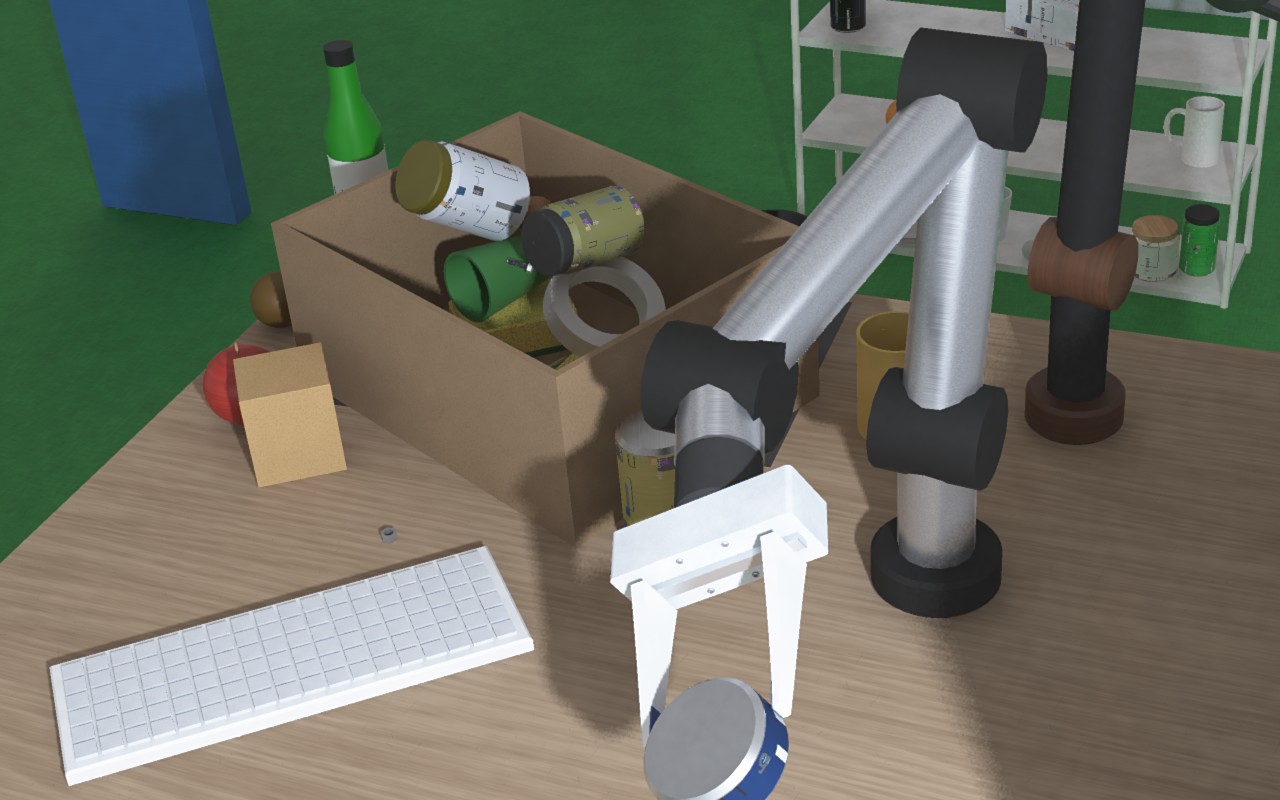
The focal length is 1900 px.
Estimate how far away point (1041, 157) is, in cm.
350.2
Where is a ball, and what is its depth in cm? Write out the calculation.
Position in the image: (270, 301)
Edges: (263, 276), (273, 326)
Span in pixels = sqrt((273 - 263)^2 + (326 - 276)^2) = 51 px
True span ≈ 5.1 cm
Distance = focal length * true span / span in pixels = 1900 * 5.1 / 51 = 190.0 cm
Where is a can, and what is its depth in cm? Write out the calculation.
Position in the image: (716, 745)
Edges: (648, 738), (788, 738)
Span in pixels = 788 - 648 = 140 px
True span ≈ 8.6 cm
Distance = focal length * true span / span in pixels = 1900 * 8.6 / 140 = 116.7 cm
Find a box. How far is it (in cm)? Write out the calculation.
Position in the image: (289, 414)
Edges: (276, 351), (301, 478)
Span in pixels = sqrt((301 - 276)^2 + (478 - 351)^2) = 129 px
True span ≈ 11.5 cm
Distance = focal length * true span / span in pixels = 1900 * 11.5 / 129 = 169.4 cm
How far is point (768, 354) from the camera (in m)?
1.279
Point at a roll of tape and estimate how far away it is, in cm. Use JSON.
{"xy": [606, 273], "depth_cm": 177.5}
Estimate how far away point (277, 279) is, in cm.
189.5
